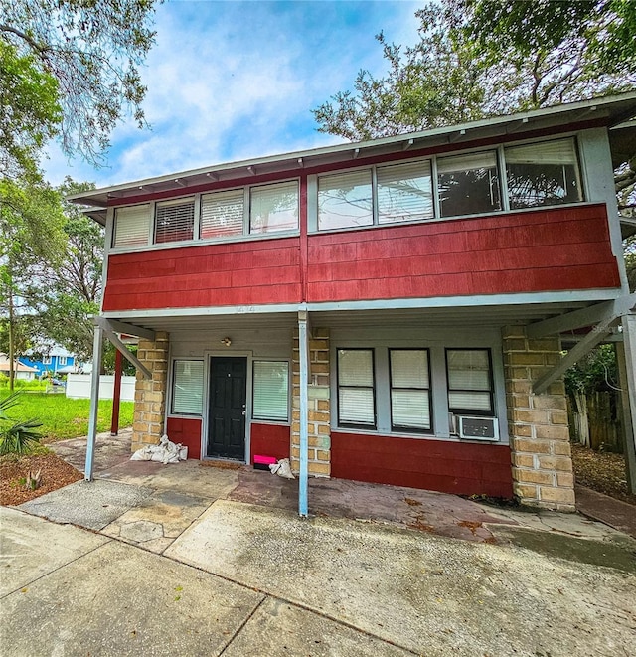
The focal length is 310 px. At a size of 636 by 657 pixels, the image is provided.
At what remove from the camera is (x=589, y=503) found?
177 inches

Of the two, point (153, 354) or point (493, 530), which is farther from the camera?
point (153, 354)

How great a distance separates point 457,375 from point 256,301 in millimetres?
3386

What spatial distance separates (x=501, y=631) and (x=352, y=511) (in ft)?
6.73

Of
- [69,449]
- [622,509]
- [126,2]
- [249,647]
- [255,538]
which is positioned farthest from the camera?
[69,449]

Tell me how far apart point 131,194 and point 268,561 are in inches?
232

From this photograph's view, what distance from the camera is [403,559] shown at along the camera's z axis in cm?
303

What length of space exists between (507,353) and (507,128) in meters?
3.06

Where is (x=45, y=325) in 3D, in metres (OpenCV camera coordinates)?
(-14.09, -0.15, 15.75)

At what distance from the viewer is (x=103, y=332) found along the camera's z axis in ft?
17.3

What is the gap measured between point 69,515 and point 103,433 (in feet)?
17.1

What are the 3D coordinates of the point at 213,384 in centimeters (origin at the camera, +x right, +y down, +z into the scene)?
(-217, 115, 632)

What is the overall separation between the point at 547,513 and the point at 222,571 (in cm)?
418

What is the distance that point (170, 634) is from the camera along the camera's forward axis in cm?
209

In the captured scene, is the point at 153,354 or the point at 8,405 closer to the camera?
the point at 8,405

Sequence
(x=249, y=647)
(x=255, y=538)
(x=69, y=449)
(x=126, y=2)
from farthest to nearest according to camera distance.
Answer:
1. (x=69, y=449)
2. (x=126, y=2)
3. (x=255, y=538)
4. (x=249, y=647)

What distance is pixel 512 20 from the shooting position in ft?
17.1

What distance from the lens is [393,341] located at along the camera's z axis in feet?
17.1

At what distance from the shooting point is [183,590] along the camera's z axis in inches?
98.9

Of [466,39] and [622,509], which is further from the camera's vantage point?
[466,39]

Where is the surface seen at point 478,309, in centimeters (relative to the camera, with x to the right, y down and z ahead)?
(214, -25, 407)

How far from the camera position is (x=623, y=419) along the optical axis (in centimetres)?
527

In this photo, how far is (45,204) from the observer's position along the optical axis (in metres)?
10.8
